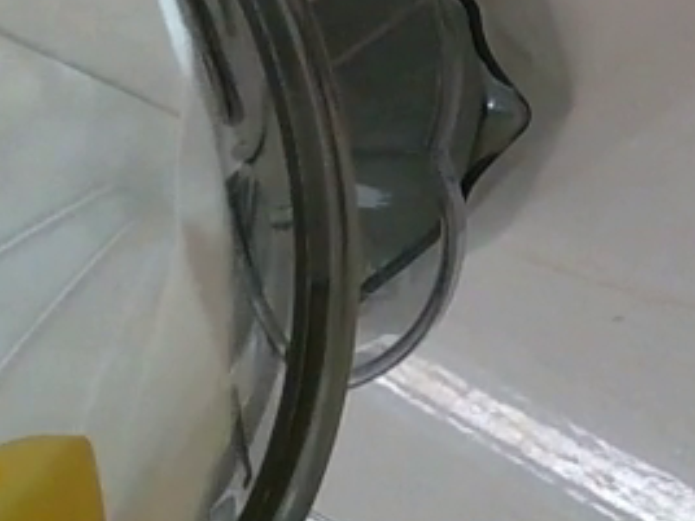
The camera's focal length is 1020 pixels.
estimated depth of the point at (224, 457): 0.09 meters.
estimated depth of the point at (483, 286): 0.25 meters.
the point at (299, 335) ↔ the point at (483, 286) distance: 0.17 meters.
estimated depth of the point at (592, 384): 0.25 meters.
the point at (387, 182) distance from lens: 0.15 meters.
